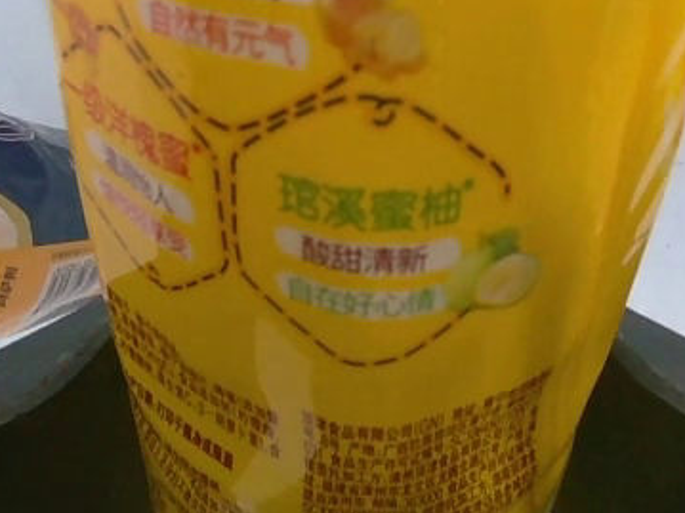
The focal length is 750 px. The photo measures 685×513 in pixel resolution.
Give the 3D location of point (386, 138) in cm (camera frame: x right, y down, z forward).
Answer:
(0.3, -0.9, 5.5)

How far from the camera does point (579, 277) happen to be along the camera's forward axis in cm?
7.2

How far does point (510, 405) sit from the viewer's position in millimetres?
80

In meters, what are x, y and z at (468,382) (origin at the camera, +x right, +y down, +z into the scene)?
(0.012, 0.012, 0.074)

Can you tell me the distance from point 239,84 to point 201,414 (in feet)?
0.135

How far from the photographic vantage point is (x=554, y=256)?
0.221 feet

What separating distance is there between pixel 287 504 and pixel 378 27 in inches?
2.21

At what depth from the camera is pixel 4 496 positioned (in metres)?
0.076

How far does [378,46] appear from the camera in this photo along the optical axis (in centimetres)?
5.1

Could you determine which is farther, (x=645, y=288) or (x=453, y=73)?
(x=645, y=288)

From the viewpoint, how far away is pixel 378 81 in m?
0.053

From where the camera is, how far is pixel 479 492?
0.087 meters

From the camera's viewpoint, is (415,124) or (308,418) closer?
(415,124)

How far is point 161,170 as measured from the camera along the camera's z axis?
0.063 metres

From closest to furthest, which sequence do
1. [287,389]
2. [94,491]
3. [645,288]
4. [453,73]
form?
[453,73]
[287,389]
[94,491]
[645,288]

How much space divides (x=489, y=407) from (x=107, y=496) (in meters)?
0.054

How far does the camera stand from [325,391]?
7.2 centimetres

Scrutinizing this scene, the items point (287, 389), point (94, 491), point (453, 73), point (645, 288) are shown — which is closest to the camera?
point (453, 73)

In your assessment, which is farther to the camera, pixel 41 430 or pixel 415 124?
pixel 41 430

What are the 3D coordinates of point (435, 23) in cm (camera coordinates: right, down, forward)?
(0.7, -1.6, 5.1)
